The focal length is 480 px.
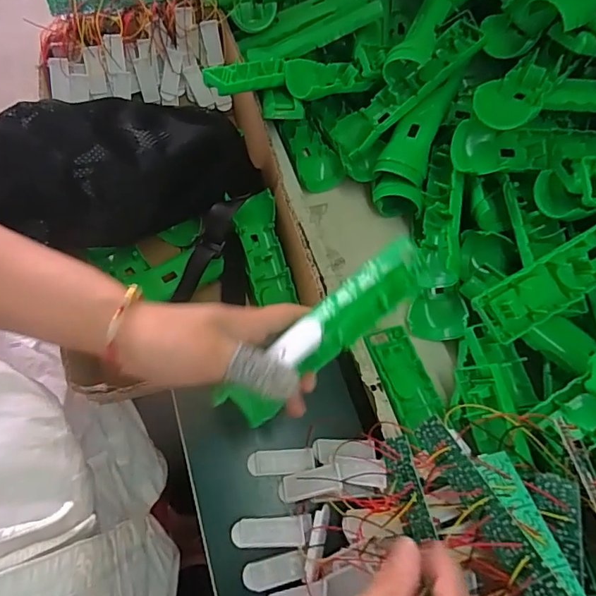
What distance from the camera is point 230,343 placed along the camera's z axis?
0.936 feet

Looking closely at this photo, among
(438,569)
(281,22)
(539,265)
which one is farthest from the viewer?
(281,22)

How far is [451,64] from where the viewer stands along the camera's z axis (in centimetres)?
43.0

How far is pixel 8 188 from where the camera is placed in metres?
0.35

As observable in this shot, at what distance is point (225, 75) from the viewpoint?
430 millimetres

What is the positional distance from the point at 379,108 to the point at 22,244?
0.36 metres

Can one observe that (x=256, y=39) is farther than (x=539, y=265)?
Yes

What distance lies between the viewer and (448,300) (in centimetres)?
47.4

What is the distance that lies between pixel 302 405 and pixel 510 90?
321 mm

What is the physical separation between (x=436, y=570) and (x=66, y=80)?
517mm

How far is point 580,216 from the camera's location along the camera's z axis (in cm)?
41.3

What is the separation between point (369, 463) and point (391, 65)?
360mm

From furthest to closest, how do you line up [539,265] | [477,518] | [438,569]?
[539,265], [477,518], [438,569]

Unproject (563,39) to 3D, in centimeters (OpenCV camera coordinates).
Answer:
(22.1, -22.0, 41.4)

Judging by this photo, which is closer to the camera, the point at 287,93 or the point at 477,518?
the point at 477,518

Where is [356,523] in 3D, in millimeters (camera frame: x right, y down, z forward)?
(41, 169, 393)

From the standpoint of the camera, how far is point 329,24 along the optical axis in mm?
478

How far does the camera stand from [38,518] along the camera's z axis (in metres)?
0.23

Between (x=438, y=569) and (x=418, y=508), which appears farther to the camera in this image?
(x=418, y=508)

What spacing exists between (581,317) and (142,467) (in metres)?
0.41

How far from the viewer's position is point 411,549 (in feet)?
0.94

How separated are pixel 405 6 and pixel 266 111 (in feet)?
0.74

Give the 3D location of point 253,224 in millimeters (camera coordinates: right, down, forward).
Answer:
(-46, -75, 472)
